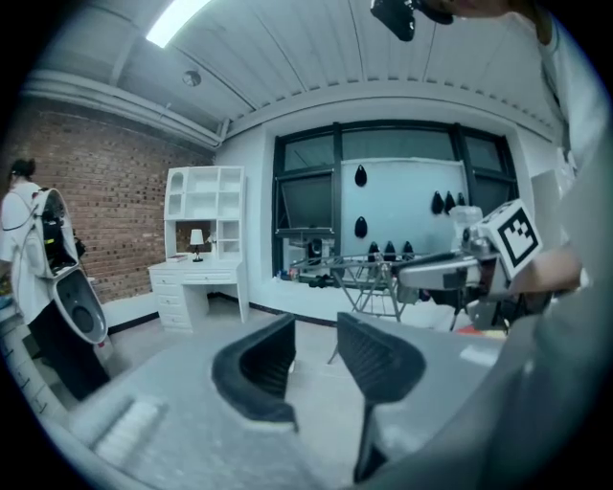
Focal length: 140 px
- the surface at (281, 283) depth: 1891 mm
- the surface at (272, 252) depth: 1989 mm
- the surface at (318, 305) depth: 1530 mm
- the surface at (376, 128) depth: 1559 mm
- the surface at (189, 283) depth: 1114 mm
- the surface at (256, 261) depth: 1781 mm
